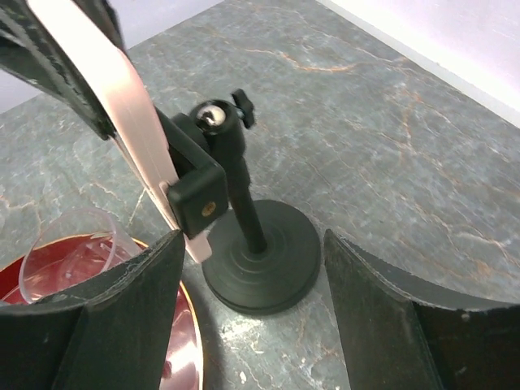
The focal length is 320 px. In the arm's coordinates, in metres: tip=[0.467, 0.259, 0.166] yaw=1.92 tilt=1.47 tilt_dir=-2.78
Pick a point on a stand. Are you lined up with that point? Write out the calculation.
Stand: at (262, 267)
Going straight down, the gripper lands at: (290, 319)
Offset right in the image ≈ -0.020 m
Offset up in the image ≈ 0.041 m
Image right, in the arm's axes = (cos(yaw), sin(yaw)) = (cos(1.92), sin(1.92)) = (-0.342, 0.940)
Image up, in the arm's axes = (-sin(yaw), cos(yaw)) = (-0.940, -0.342)
Move = offset right × image right + offset up × image up = -0.020 × (-0.342, 0.940) + 0.041 × (-0.940, -0.342) = (-0.032, -0.033) m
Target = tip + move = (0.467, 0.259) + (-0.032, -0.033) = (0.435, 0.226) m
Length of the move = √((-0.032)² + (-0.033)²) = 0.046 m
Lined up (within 0.02 m)? 0.046 ≥ 0.02, so no
